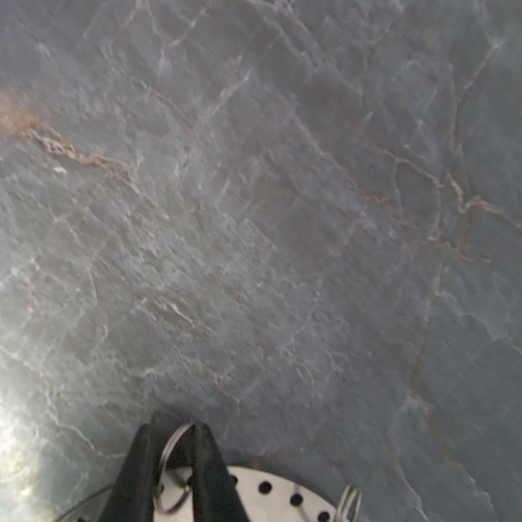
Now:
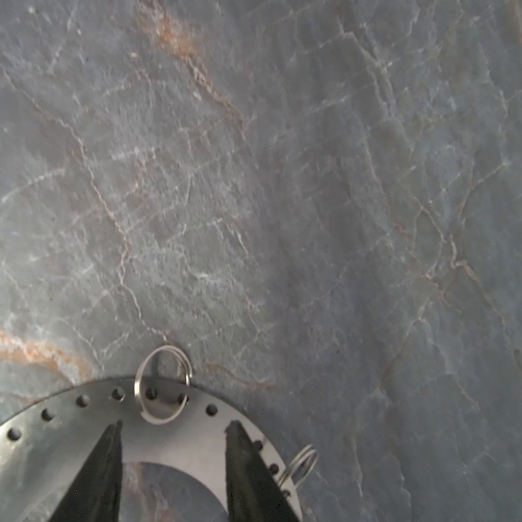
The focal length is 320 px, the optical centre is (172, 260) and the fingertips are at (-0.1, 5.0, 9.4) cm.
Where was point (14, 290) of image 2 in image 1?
out of view
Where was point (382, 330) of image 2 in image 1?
[392, 330]
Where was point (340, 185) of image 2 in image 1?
[280, 184]
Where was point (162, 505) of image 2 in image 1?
out of view
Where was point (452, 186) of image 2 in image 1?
[431, 111]
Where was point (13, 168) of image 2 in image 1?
out of view
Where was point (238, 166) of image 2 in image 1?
[142, 227]
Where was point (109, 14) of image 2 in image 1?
out of view
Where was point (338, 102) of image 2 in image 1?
[241, 84]
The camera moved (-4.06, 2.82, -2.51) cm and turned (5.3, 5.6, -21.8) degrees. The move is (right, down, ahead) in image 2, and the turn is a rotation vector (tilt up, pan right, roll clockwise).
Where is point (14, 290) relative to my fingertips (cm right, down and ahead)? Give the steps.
Same point in image 1: out of view, so can't triangulate
Depth by eye ≈ 10.3 cm
Right of the camera = (x - centre x) * depth / focal length = (14 - 172) * 10.3 / 320 = -5.1 cm
Down from the camera = (y - centre y) * depth / focal length = (290 - 260) * 10.3 / 320 = 1.0 cm
From the fingertips = (right, down, depth) - fingertips = (-5.1, 1.0, 10.3) - (-0.1, 5.0, 9.4) = (-5.0, -4.0, 0.9) cm
Between the fingers? no
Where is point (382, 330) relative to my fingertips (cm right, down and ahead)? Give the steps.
Same point in image 1: (392, 330)
Lens distortion: small
With the camera's turn undone = (392, 330) rotated by (-5.3, -5.6, 21.8) degrees = (311, 427)
Shift in y = 427 - 330 = 97 px
Pixels from centre = 427 - 260 = 167 px
Depth = (focal length * move down - pixels from centre * move ahead) / shift = (320 * 2.82 - 167 * (-2.51)) / 97 = (902.4 - (-419.17)) / 97 = 1321.57 / 97 = 13.6 cm
Right of the camera ≈ 8.9 cm
Down from the camera ≈ 2.8 cm
From the fingertips = (right, down, depth) - fingertips = (8.9, 2.8, 13.6) - (-0.1, 5.0, 9.4) = (9.0, -2.2, 4.2) cm
Between the fingers? no
